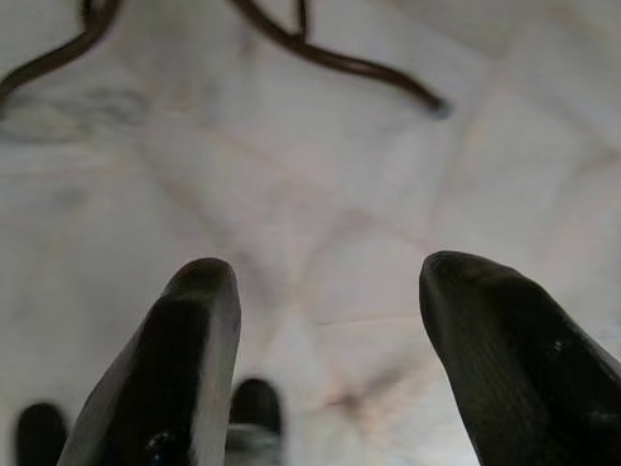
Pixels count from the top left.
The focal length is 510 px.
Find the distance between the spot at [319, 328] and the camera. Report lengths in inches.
Approx. 25.9 inches.
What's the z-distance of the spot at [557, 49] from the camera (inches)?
Approx. 33.2 inches.
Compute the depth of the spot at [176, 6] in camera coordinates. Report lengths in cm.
Approx. 81.2 centimeters.
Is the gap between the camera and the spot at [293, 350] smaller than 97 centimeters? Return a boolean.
True
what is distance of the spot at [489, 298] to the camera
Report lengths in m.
Approx. 0.076 meters.
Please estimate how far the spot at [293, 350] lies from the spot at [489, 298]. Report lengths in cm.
Approx. 59.2 centimeters.
